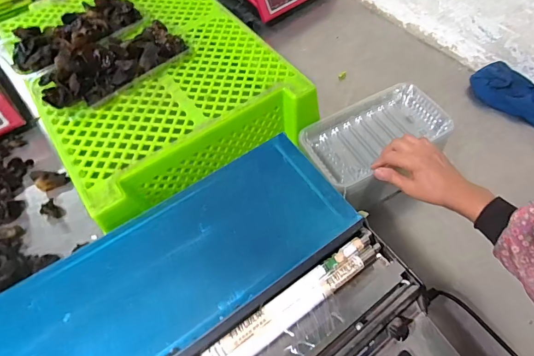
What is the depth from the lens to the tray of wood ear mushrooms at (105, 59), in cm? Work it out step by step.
Edge pixels: (42, 100), (170, 32)
Real size across the line of sight ≈ 23.3 cm
Size in the image = √((170 − 42)² + (100 − 32)²) = 145 px
Focal length ≈ 360 px
Depth = focal length × real size ÷ size in the image = 360 × 23.3 ÷ 145 = 57.8 cm
